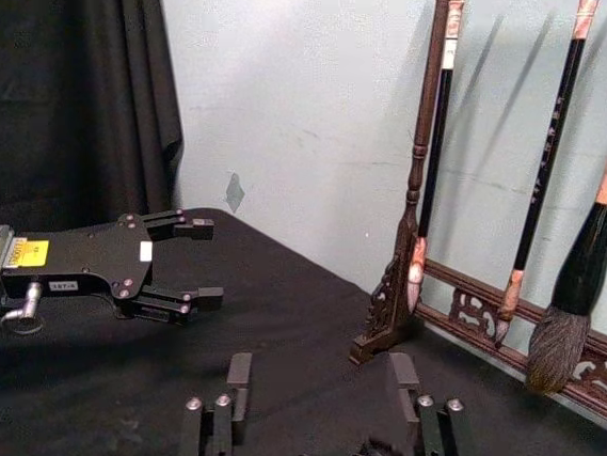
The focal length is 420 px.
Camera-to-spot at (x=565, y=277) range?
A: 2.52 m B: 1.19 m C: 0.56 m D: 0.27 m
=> D
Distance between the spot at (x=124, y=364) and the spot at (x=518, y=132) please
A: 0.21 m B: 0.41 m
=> B
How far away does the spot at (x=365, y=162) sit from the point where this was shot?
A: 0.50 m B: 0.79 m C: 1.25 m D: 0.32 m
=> A
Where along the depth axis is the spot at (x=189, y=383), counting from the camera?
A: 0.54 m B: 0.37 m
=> B
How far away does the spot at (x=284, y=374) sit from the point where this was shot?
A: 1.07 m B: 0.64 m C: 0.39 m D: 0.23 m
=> C
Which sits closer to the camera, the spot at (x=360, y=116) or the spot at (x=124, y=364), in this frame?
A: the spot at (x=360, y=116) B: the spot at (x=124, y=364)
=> B
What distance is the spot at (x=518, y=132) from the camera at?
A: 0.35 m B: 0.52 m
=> A
